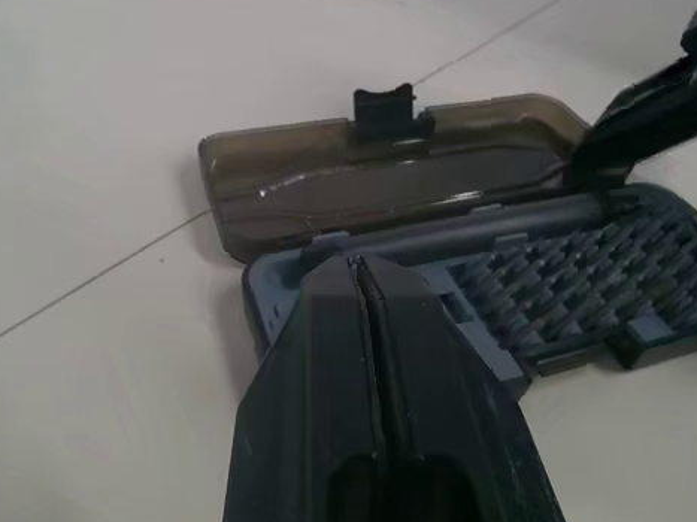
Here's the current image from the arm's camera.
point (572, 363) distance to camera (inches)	8.5
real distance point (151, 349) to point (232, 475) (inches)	6.3
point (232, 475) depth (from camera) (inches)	2.4
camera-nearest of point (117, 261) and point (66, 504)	point (66, 504)
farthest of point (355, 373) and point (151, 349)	point (151, 349)
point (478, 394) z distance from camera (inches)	2.6
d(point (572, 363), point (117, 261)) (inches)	7.0
